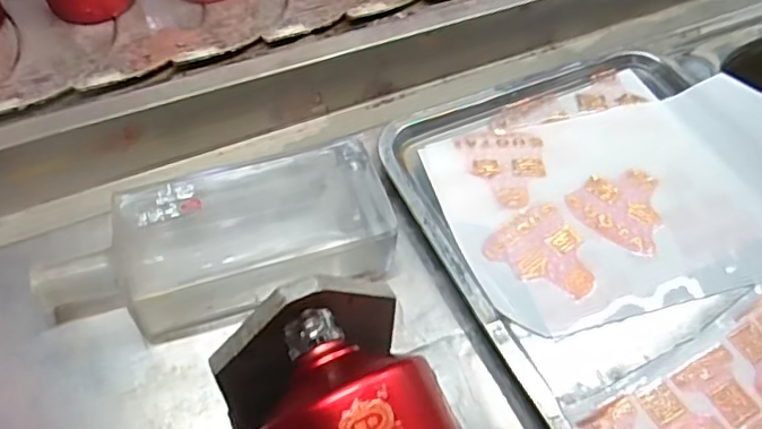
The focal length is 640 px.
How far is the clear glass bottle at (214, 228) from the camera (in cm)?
42.4
